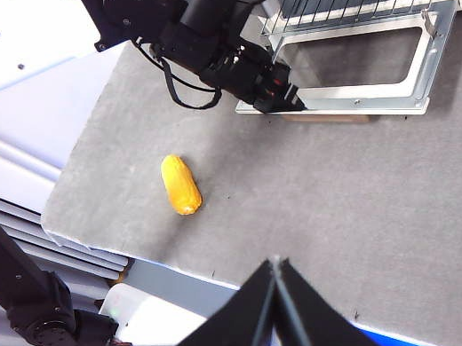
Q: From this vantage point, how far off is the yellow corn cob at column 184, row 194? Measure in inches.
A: 23.9 inches.
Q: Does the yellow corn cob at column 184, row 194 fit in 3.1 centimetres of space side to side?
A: No.
